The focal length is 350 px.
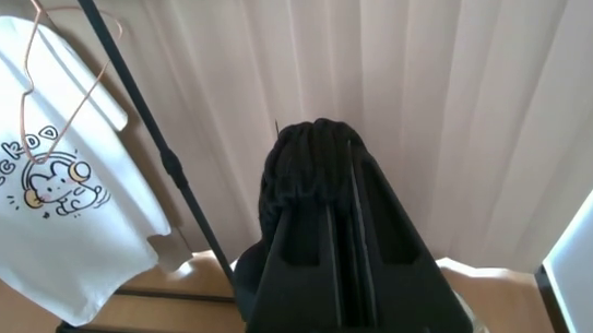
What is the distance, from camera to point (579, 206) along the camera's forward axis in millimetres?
1014

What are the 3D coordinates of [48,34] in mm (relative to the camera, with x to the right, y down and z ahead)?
(-542, -289, 800)

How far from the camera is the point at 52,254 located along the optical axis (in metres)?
0.951

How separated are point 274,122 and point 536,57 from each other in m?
0.633

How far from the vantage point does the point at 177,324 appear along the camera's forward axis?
4.457 ft

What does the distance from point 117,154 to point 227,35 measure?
1.490 ft

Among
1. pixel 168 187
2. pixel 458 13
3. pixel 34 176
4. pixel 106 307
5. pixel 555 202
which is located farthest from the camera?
pixel 106 307

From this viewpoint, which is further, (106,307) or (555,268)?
(106,307)

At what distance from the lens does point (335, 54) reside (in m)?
0.814

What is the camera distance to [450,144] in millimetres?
936

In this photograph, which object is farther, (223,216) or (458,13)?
(223,216)

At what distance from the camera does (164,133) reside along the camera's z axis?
1.031 meters

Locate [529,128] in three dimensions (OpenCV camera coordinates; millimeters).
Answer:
(583, -96, 870)

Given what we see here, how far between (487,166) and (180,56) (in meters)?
0.856

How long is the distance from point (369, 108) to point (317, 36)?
0.220 metres

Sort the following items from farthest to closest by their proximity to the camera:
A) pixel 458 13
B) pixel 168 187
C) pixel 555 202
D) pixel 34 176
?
pixel 168 187 → pixel 555 202 → pixel 34 176 → pixel 458 13

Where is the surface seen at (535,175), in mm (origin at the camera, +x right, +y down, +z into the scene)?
(673, 25, 974)

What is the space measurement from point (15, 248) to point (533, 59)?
1250mm

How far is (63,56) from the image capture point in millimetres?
834

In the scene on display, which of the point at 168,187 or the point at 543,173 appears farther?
the point at 168,187

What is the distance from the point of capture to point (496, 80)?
0.794 m

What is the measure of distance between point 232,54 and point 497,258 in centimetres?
115.5

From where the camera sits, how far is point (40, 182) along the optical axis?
0.874 metres
